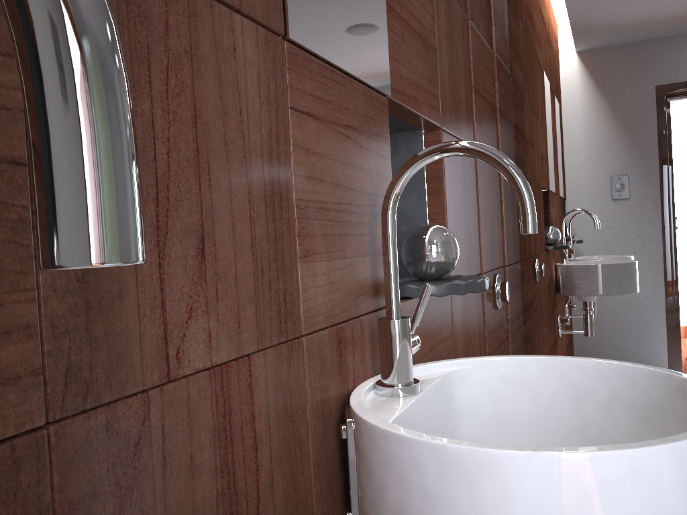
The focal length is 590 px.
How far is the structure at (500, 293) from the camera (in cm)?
163.8
